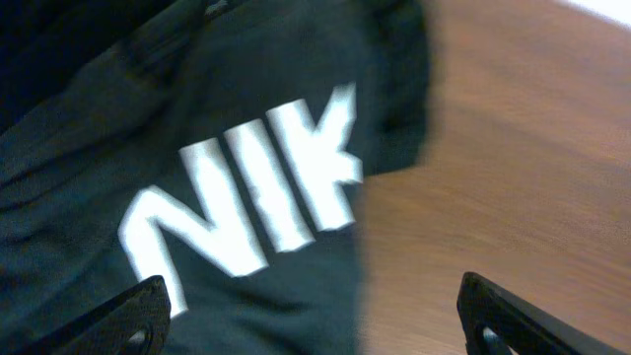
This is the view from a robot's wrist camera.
gripper-frame offset to the sleeve (centimetres; use signs: + is right and up and forward) = [6.5, 7.7, 21.1]
fingertip plane to the fabric seen at (187, 167) (centimetres) = 10.8
the fabric seen at (187, 167) left or right of hand = left
the white logo sideways correction (centimetres; use signs: + is right) = 0.7
the white logo along-axis offset from the jaw tips (centimetres) = 11.9
